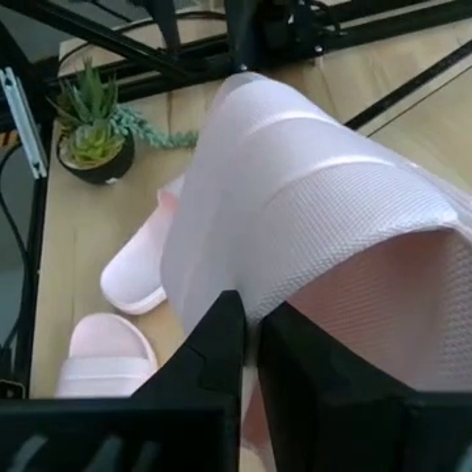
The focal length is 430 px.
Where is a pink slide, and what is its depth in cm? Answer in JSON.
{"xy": [109, 366], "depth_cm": 42.4}
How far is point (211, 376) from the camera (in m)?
0.064
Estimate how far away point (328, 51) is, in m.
0.612
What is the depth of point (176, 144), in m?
0.590
